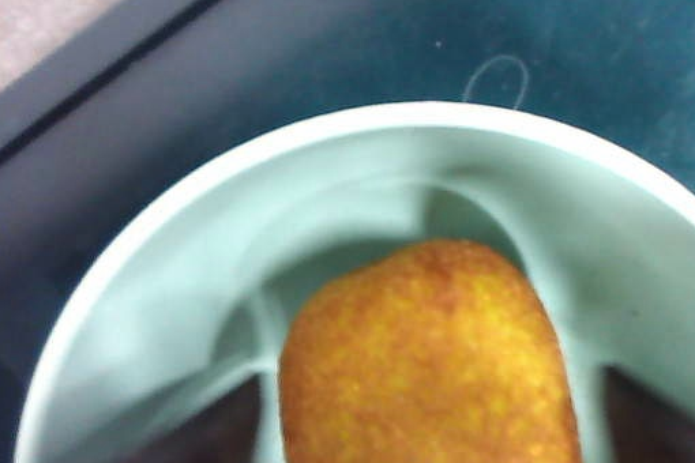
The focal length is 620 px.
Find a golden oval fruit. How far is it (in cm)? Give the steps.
Pixel: (432, 405)
Edge pixels: (280, 399), (571, 399)
Span in pixels = 571 - 280 = 291 px
True span ≈ 5.1 cm
Distance from the camera = focal length × true span / span in pixels = 620 × 5.1 / 291 = 10.9 cm
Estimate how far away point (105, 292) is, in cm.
8.8
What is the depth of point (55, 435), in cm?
9.1
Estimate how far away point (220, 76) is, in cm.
14.1
